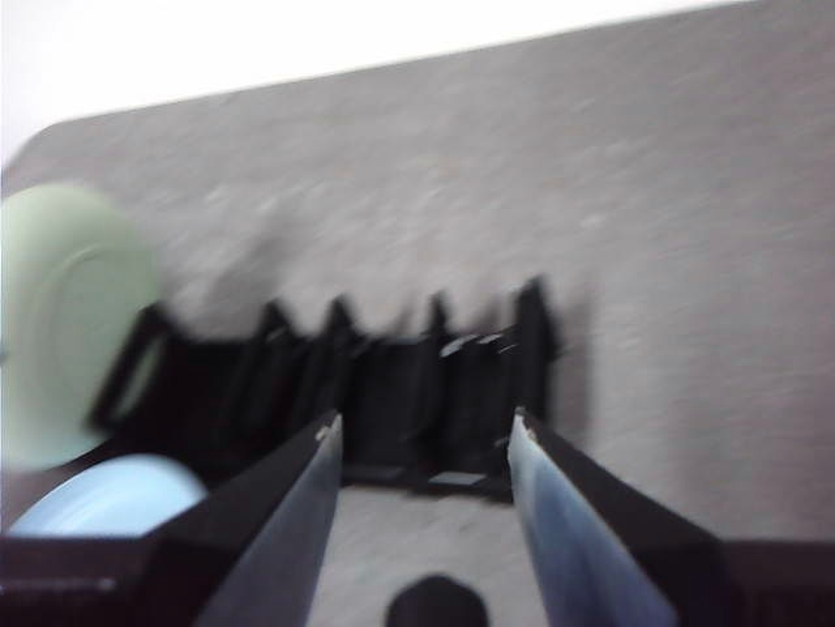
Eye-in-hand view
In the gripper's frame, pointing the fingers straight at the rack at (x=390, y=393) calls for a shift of 2.6 centimeters left and 13.4 centimeters down.
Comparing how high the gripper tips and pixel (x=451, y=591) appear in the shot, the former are higher.
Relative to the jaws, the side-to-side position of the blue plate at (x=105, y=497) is 24.1 centimeters left.
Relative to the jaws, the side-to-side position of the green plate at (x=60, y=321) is 24.9 centimeters left.
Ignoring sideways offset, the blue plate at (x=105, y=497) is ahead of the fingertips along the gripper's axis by 24.7 centimeters.
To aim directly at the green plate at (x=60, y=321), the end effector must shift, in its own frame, down.
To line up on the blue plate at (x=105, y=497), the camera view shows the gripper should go down.
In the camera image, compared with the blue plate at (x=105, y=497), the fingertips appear higher.
